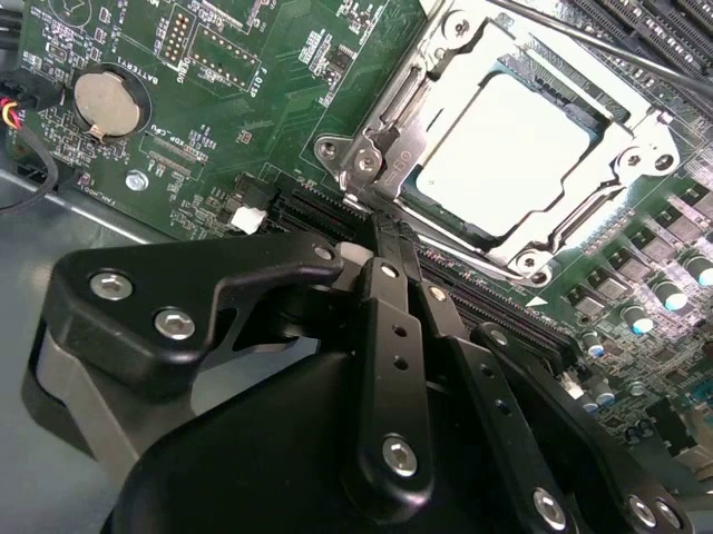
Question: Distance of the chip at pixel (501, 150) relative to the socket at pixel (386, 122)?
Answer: about 3.7 cm

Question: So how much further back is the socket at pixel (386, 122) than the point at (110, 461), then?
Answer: about 7.0 cm

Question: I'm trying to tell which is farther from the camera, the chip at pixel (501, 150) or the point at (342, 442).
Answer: the chip at pixel (501, 150)

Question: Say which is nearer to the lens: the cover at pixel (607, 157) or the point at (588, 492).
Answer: the point at (588, 492)

